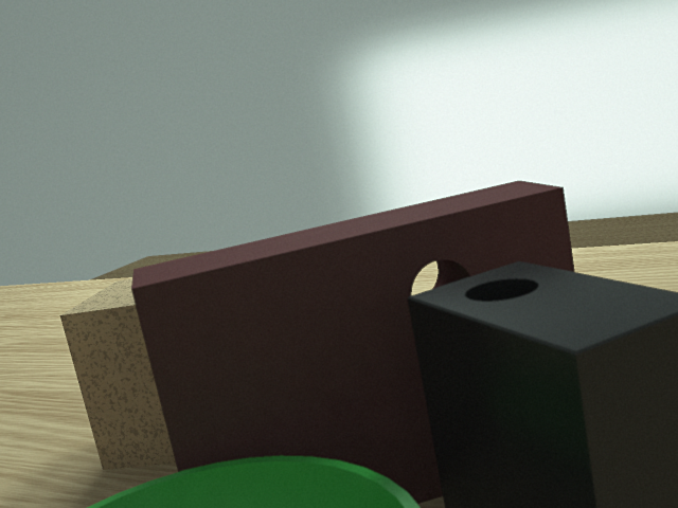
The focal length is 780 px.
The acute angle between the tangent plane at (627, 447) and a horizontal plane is 90°.
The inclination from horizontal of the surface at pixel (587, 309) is 0°.
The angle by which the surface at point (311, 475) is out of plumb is 12°.
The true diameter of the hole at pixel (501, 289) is 1.8 cm.
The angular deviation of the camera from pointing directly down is 78°.
